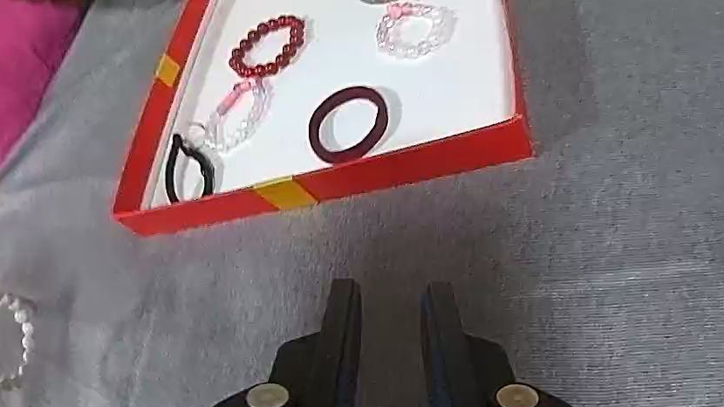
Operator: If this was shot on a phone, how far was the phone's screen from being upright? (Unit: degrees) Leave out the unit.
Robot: 50
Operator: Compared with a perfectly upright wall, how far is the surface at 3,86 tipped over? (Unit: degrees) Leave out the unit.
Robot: 36
